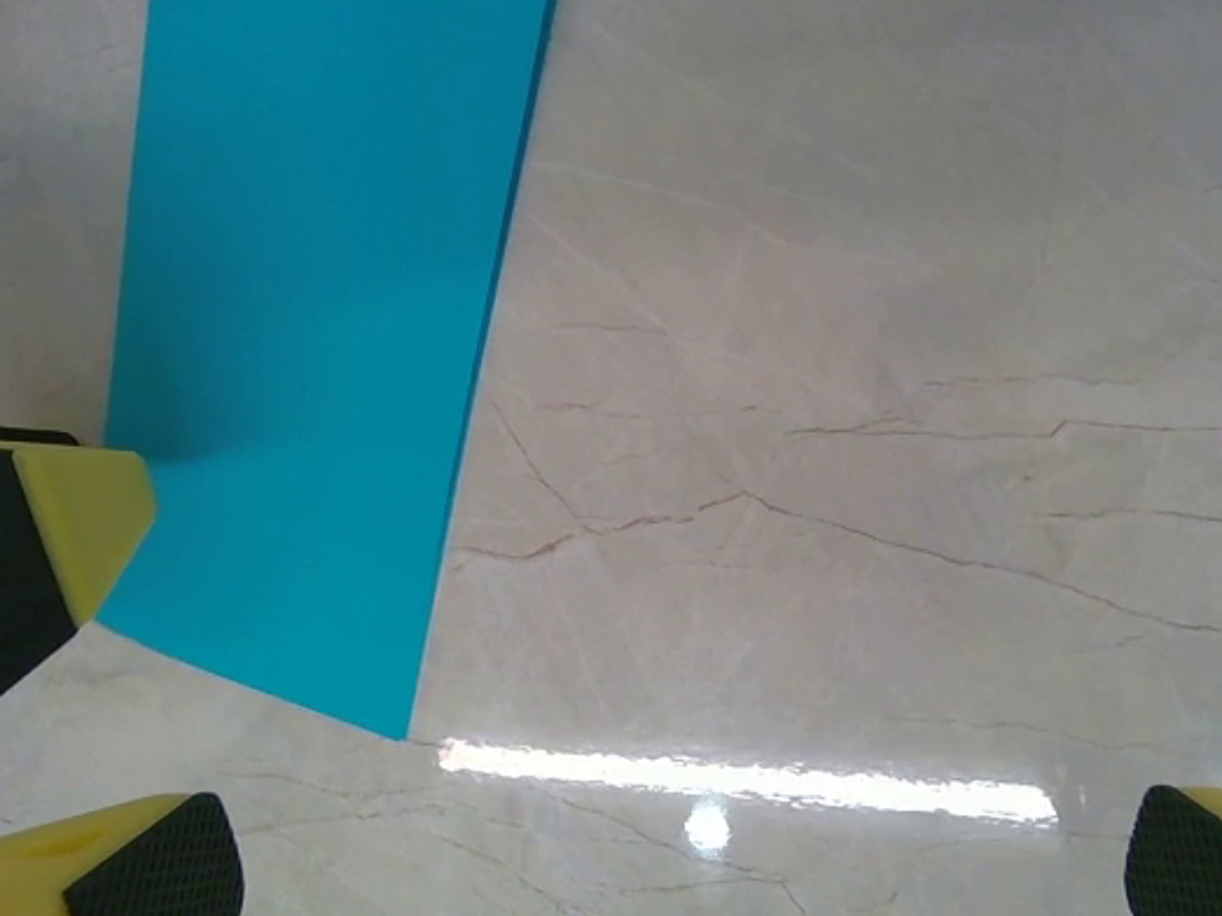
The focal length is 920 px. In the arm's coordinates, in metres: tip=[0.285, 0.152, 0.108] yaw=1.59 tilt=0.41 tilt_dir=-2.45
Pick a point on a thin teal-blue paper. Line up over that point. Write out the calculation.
Thin teal-blue paper: at (342, 78)
Spot straight below the gripper: (805, 596)
Error right in the image ≈ -0.098 m
Error up in the image ≈ 0.109 m
Image right, in the arm's axes = (cos(yaw), sin(yaw)) = (cos(1.59), sin(1.59)) = (-0.019, 1.000)
Image up, in the arm's axes = (-sin(yaw), cos(yaw)) = (-1.000, -0.019)
Move = error right × image right + error up × image up = -0.098 × (-0.019, 1.000) + 0.109 × (-1.000, -0.019) = (-0.107, -0.100) m
Goal = tip + move = (0.285, 0.152) + (-0.107, -0.100) = (0.178, 0.052) m
Distance to move = √((-0.107)² + (-0.100)²) = 0.146 m
Already lined up (within 0.02 m)? 0.146 ≥ 0.02, so no
